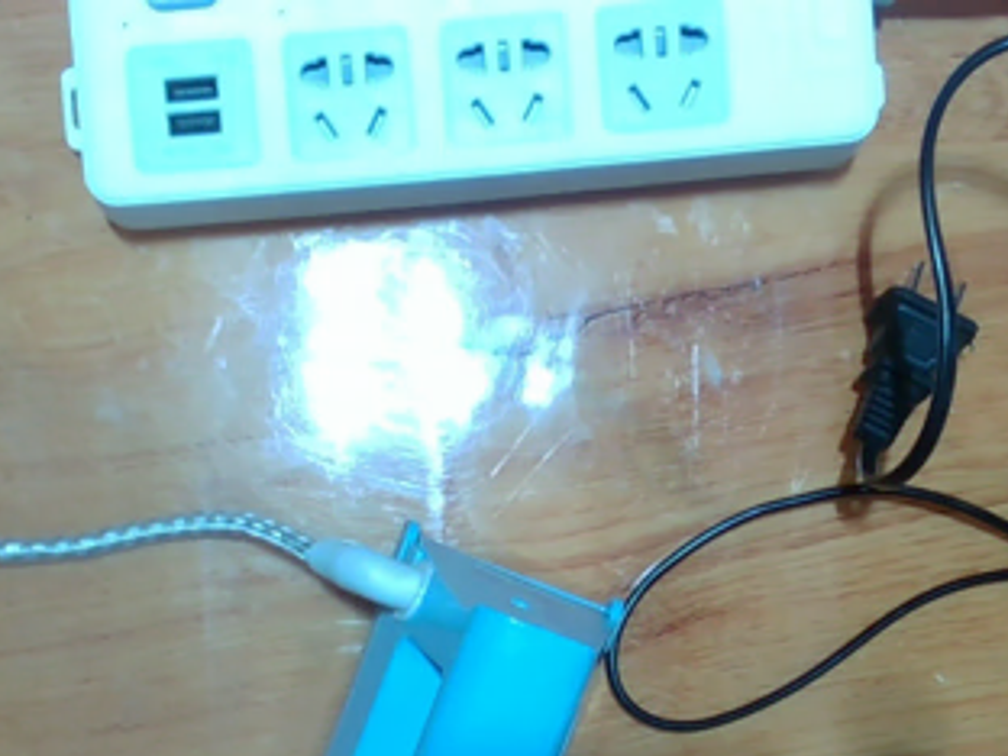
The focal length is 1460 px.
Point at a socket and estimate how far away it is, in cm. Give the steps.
Position in the image: (347, 66)
Edge pixels: (290, 98), (412, 89)
Size in the image = sqrt((412 - 290)^2 + (98 - 89)^2) = 122 px
Real size: about 3.3 cm
Depth = focal length * real size / size in the image = 1460 * 3.3 / 122 = 39.5 cm
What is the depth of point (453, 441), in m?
0.424
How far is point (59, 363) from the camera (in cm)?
42.3
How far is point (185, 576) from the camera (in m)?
0.425
